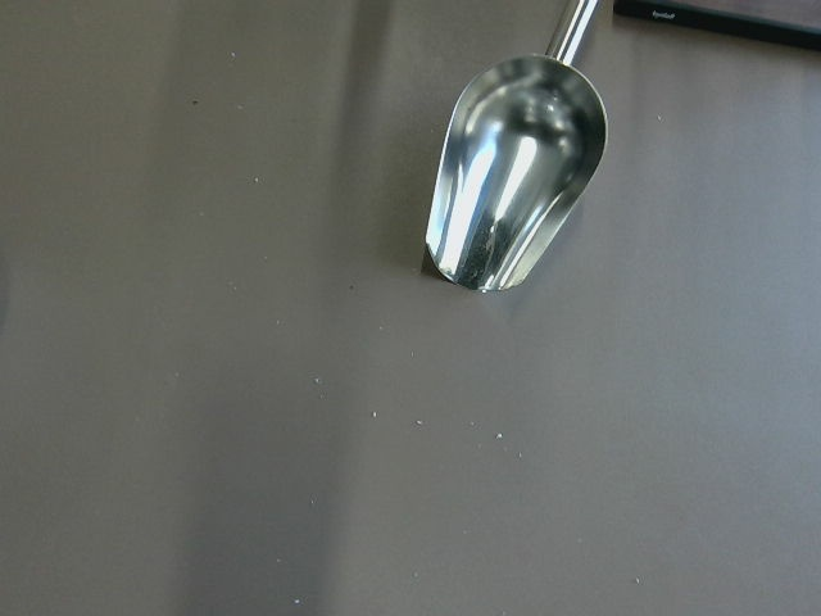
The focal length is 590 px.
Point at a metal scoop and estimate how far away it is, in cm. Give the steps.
Location: (526, 137)
Endpoints: (450, 120), (598, 163)
Size in the image = sqrt((598 - 450)^2 + (163 - 120)^2) = 154 px
Real size: about 9.6 cm
Depth = focal length * real size / size in the image = 590 * 9.6 / 154 = 36.8 cm
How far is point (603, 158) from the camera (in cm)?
40.8
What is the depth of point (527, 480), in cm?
37.6
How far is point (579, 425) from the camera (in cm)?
38.2
